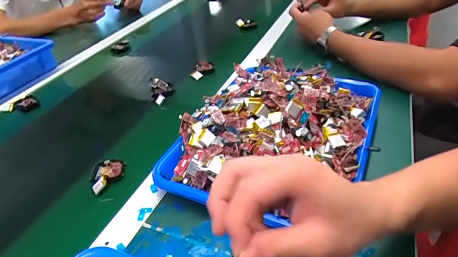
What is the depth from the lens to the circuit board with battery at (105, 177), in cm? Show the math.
Edges: (91, 190), (126, 164)
Actual size across the view ≈ 6.2 cm
Size in the image = sqrt((126 - 91)^2 + (190 - 164)^2) = 44 px
Focal length ≈ 320 px
Distance = focal length * actual size / size in the image = 320 * 6.2 / 44 = 45.1 cm
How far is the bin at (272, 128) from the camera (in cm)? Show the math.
Edges: (155, 163), (374, 131)
Actual size across the view ≈ 32.2 cm
Size in the image = sqrt((374 - 155)^2 + (163 - 131)^2) = 221 px
Distance = focal length * actual size / size in the image = 320 * 32.2 / 221 = 46.6 cm
